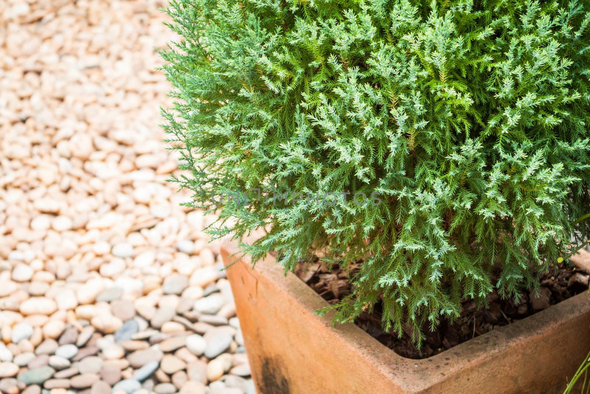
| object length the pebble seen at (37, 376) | 1.7 inches |
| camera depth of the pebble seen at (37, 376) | 36.2 inches |
